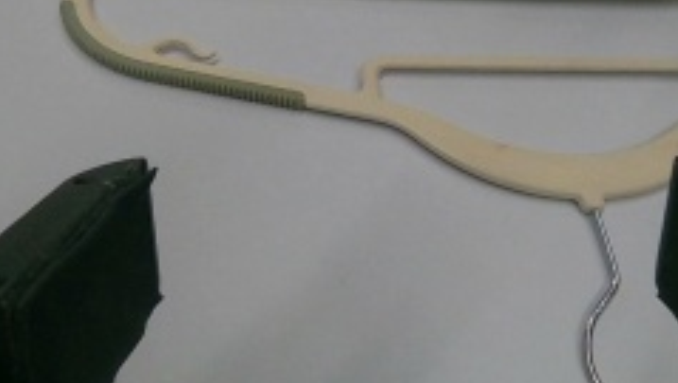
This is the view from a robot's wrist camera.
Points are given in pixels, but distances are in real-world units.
### I'd like to know the distance between the spot at pixel [662, 15] and the spot at pixel [137, 358].
0.270 meters

### Tell me how far into the scene the spot at pixel [137, 358] sits, measured from the camera.
0.178 meters

### Seen from the camera, which is farther off, the spot at pixel [489, 373] or the spot at pixel [480, 100]?
the spot at pixel [480, 100]

### So how far away from us is the spot at pixel [517, 123] in this picture?
0.238 meters

### What's the distance to the spot at pixel [177, 29] from the camera position?
0.261 meters

### Find the distance between the spot at pixel [205, 60] and the camera.
0.251 meters

